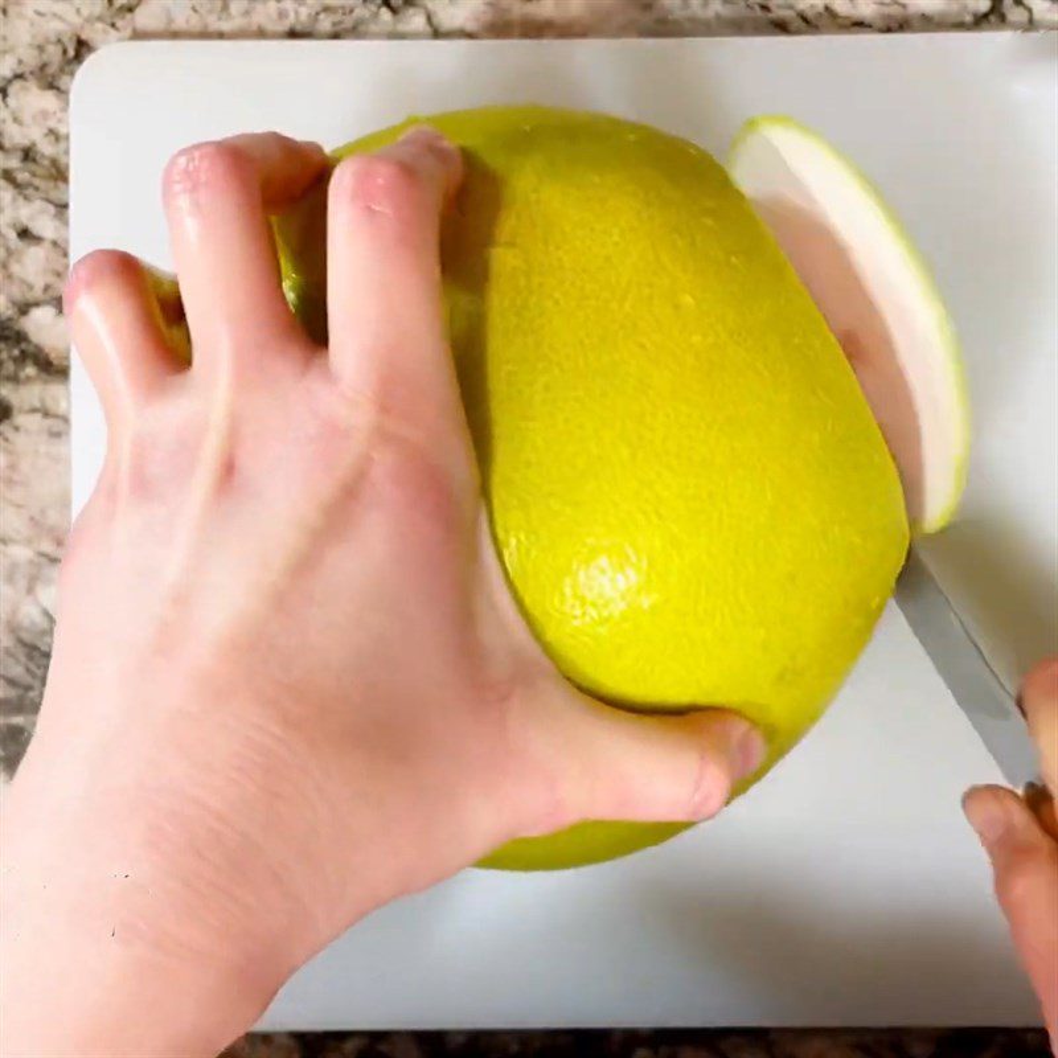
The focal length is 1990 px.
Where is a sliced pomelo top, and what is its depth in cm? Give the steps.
Pixel: (868, 303)
Edge pixels: (773, 117), (959, 493)
Span in pixels = sqrt((959 - 773)^2 + (493 - 117)^2) = 419 px
Physical span: about 9.6 cm
Depth = focal length * physical span / span in pixels = 1990 * 9.6 / 419 = 45.6 cm
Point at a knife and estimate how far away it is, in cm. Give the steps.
Pixel: (967, 672)
Edge pixels: (909, 553), (1033, 780)
Span in pixels = sqrt((1033 - 909)^2 + (780 - 553)^2) = 259 px
Physical span: about 6.2 cm
Depth = focal length * physical span / span in pixels = 1990 * 6.2 / 259 = 47.6 cm
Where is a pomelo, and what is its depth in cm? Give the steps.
Pixel: (653, 430)
Edge pixels: (516, 107), (786, 747)
Span in pixels = sqrt((786 - 516)^2 + (747 - 107)^2) = 695 px
Physical span: about 13.8 cm
Depth = focal length * physical span / span in pixels = 1990 * 13.8 / 695 = 39.5 cm
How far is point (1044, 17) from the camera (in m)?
0.554
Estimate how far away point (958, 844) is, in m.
0.515
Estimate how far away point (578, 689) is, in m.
0.401
